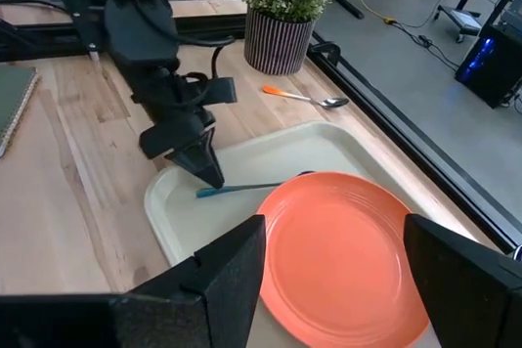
Horizontal alignment with the plate at <338, 293> requires moving which way, left or right?
right

To have my jaws aim straight at the plate at <338, 293>, which way in my camera view: up or down?
down

Approach-axis distance from fingertips to the plate at <338, 293>, please.
approximately 23.0 centimeters

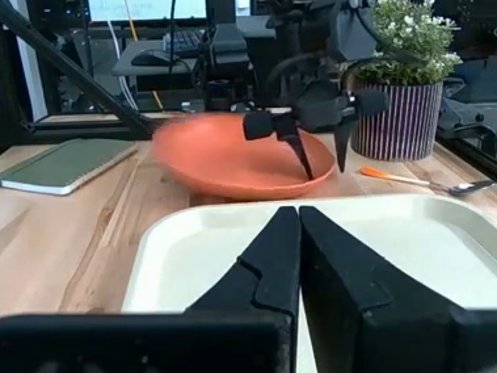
Horizontal alignment with the tray at <429, 233> requires moving which way, left or right?
right

To have my jaws aim straight at the tray at <429, 233>, which way in my camera view: up or down?
down

Approach-axis distance from fingertips to the tray at <429, 233>, please.
approximately 31.6 centimeters

